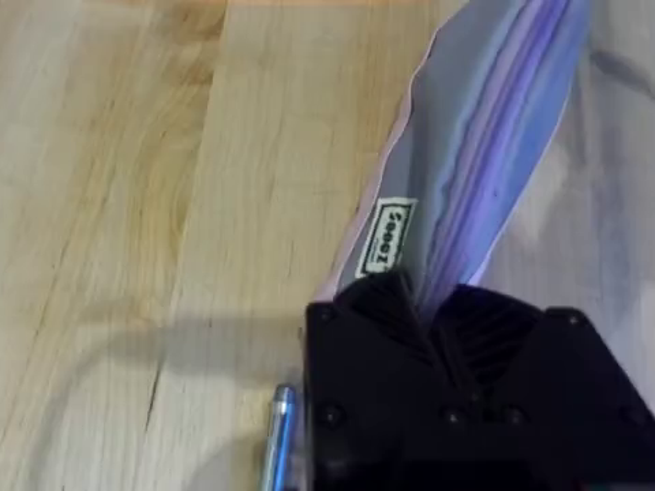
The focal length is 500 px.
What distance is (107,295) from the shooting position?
25.7 centimetres

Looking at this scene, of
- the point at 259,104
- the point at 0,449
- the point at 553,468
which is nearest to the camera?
the point at 553,468

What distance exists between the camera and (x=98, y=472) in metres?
0.231

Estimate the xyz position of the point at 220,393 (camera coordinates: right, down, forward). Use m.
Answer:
(-0.054, 0.075, 0.247)

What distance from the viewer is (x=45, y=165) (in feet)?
0.909

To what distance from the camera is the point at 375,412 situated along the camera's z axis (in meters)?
0.107

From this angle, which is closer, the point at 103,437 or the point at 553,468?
the point at 553,468

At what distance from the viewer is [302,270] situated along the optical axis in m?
0.270

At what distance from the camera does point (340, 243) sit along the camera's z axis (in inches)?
10.87

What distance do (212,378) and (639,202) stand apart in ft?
0.851

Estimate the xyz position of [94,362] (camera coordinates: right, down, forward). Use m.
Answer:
(-0.119, 0.060, 0.246)

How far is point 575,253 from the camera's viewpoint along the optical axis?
0.935 ft

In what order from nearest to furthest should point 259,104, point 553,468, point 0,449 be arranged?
point 553,468
point 0,449
point 259,104

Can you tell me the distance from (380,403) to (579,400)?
42 mm

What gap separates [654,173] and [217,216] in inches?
10.07

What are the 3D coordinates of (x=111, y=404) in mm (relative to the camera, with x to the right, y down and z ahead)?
(-108, 79, 241)

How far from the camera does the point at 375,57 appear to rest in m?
0.316

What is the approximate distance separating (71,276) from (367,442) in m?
0.217

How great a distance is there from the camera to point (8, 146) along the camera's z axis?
27.9 cm

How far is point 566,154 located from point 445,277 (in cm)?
18.4

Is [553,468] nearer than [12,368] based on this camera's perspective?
Yes

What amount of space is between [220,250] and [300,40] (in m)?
0.147
